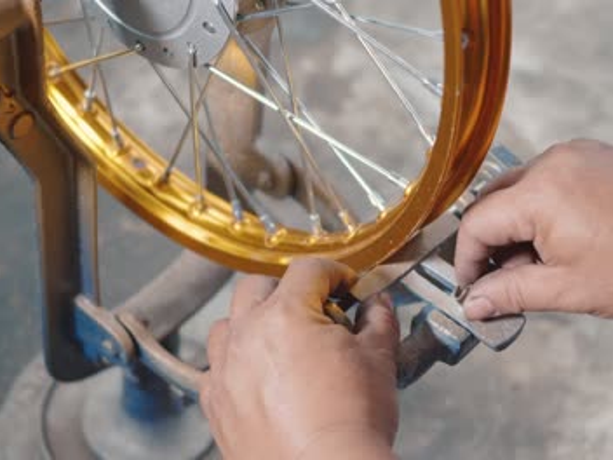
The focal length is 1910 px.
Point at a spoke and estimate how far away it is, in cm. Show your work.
Location: (300, 138)
Edge pixels: (276, 18), (319, 232)
Apparent size = sqrt((319 - 276)**2 + (232 - 18)**2) = 218 px
Physical size ~ 12.0 cm
Depth = focal length * physical size / apparent size = 1910 * 12.0 / 218 = 105.1 cm
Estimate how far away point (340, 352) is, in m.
0.83
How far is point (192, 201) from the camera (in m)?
1.04
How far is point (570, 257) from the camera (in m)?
0.87
